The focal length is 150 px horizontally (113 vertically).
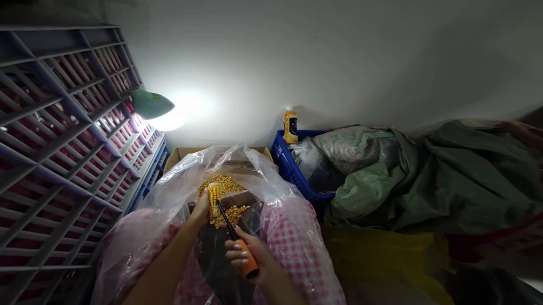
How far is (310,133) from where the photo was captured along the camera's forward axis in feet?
2.77

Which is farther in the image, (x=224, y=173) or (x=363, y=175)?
(x=224, y=173)

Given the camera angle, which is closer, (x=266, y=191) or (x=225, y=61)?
(x=266, y=191)

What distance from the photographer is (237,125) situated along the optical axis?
75.1 centimetres

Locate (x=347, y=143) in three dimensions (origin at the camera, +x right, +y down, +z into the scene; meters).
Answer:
(0.290, -0.049, 0.626)

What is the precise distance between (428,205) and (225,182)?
72.5 cm

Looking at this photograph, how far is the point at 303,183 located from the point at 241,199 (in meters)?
0.23

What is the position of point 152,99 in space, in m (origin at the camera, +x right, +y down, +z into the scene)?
(-0.301, -0.177, 0.348)

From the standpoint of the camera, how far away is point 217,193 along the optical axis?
44.9 centimetres

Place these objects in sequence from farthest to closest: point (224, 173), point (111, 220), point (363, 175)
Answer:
point (224, 173), point (363, 175), point (111, 220)

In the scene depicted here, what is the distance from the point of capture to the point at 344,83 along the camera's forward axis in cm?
72.3

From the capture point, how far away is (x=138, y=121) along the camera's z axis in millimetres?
404

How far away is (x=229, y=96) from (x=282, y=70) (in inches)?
10.88

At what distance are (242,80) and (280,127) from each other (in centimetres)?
33.8

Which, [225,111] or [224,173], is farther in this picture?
[224,173]

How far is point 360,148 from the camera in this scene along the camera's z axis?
595 millimetres

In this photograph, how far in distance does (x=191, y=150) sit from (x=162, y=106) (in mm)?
399

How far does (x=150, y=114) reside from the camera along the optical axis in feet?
1.18

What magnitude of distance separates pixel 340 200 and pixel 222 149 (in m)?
0.49

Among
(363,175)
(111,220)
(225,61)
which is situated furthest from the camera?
(225,61)

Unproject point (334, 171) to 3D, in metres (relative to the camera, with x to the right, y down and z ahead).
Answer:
(0.280, 0.112, 0.735)

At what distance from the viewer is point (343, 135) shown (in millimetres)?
675

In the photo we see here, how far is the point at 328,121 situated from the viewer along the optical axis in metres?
0.84
